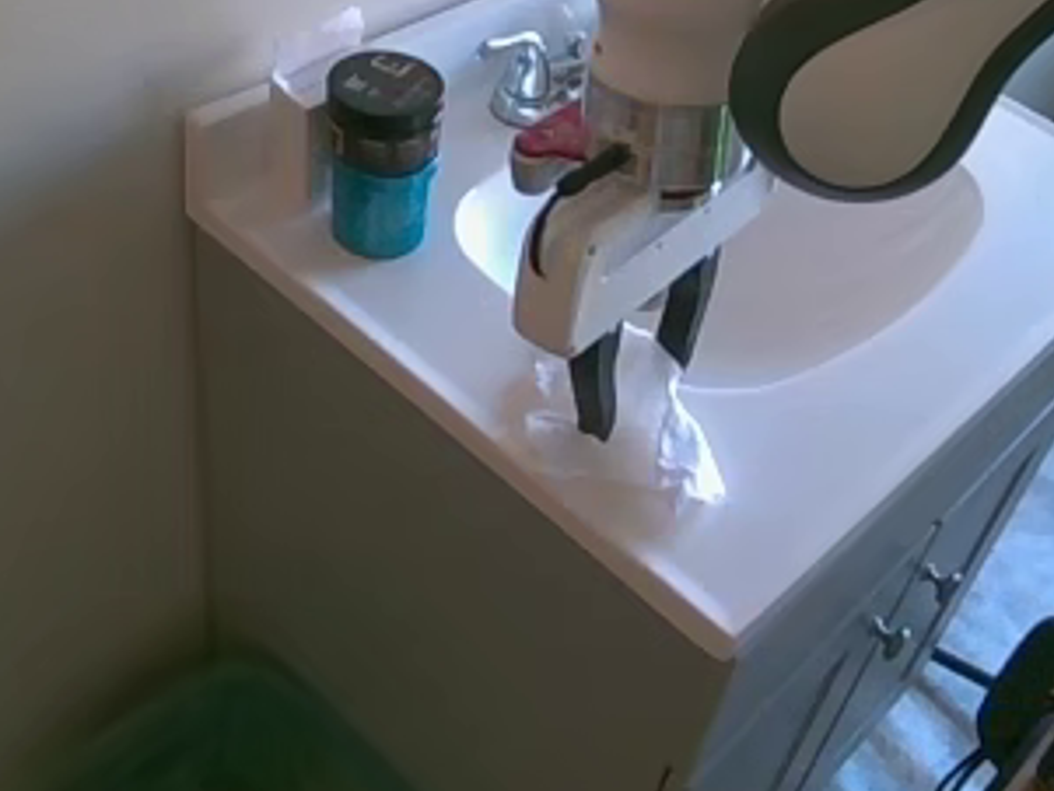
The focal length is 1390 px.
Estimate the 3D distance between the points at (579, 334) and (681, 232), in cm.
8.7
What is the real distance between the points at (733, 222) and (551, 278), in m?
0.153
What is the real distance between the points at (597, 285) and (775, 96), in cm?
16.6
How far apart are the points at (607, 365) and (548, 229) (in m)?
0.121
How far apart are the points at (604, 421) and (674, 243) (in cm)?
11.3
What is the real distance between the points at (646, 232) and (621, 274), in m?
0.026
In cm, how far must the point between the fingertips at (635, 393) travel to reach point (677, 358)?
3.6
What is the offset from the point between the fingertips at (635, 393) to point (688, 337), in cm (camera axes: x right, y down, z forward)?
3.1, -3.3, 0.1
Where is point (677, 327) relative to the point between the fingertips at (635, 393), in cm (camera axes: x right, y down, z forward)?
2.5, -3.9, 0.2
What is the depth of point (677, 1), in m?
0.618
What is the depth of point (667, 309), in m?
0.819
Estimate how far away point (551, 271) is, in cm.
66.7
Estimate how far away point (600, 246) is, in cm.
66.7
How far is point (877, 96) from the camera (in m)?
0.531
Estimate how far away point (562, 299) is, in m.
0.668
